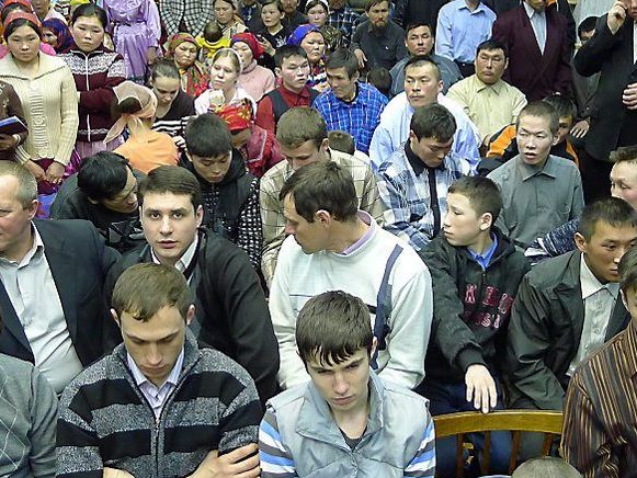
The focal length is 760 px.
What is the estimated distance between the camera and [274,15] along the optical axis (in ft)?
21.4

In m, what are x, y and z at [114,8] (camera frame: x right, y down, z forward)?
(-1.84, -2.09, 6.90)

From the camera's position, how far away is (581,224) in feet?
8.18

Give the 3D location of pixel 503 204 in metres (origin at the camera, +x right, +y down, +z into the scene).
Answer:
(0.84, -0.16, 3.42)

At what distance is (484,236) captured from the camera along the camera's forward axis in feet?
8.91

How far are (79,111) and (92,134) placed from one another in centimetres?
16

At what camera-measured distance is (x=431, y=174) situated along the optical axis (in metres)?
3.40

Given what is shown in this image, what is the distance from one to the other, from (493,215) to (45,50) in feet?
10.6

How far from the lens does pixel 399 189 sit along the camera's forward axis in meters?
3.44

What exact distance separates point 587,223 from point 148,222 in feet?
4.69

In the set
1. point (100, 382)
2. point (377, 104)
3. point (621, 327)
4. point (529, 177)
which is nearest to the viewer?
point (100, 382)

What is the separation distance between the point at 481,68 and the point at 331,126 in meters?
0.96

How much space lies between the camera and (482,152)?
4476mm

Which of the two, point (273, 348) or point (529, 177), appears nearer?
point (273, 348)

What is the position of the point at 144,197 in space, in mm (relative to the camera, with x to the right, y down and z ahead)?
(-569, -135, 2507)

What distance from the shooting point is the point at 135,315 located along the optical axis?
1.92m

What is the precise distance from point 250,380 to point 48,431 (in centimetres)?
54

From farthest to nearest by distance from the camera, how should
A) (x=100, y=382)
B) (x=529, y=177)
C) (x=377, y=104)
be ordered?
(x=377, y=104)
(x=529, y=177)
(x=100, y=382)

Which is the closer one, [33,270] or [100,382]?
[100,382]

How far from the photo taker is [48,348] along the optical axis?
2476 mm

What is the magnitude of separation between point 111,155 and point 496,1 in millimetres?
4890

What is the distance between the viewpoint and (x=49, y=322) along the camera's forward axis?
2.48m

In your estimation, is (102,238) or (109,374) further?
(102,238)
